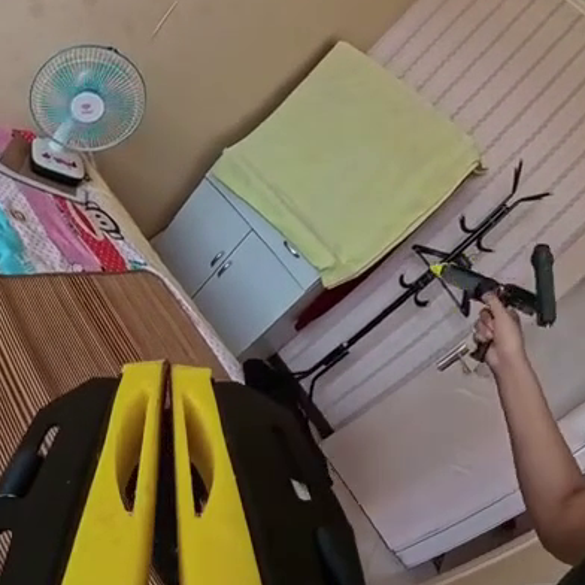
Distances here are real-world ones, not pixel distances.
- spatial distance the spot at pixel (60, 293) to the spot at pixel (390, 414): 6.7 feet
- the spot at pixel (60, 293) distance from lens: 3.1 feet
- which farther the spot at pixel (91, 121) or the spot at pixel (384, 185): the spot at pixel (384, 185)
